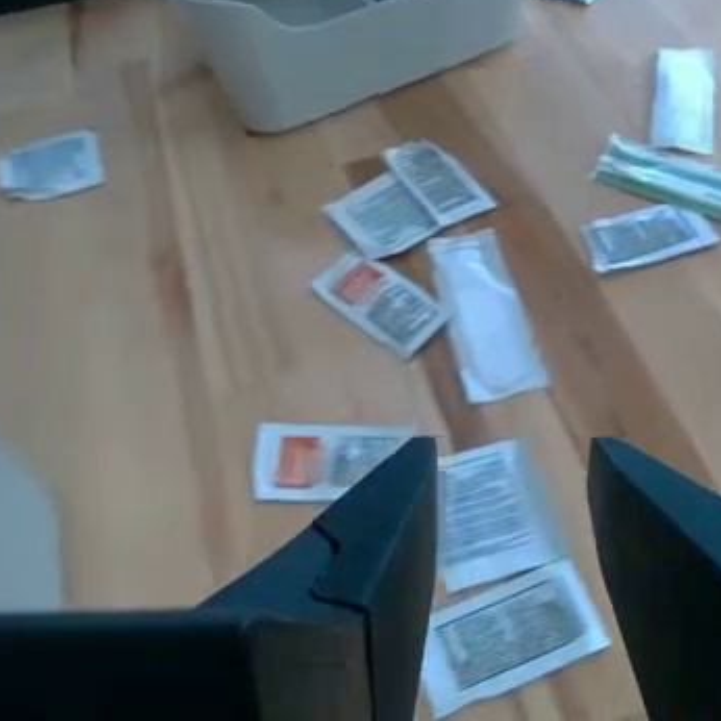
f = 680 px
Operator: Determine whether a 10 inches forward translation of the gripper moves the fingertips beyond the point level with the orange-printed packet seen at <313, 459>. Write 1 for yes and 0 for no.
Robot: 1
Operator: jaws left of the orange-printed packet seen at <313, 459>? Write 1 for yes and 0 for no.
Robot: 0
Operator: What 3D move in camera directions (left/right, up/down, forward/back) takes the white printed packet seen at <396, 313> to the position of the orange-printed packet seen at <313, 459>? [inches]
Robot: 1.2 inches to the left, 2.3 inches down, 1.4 inches back
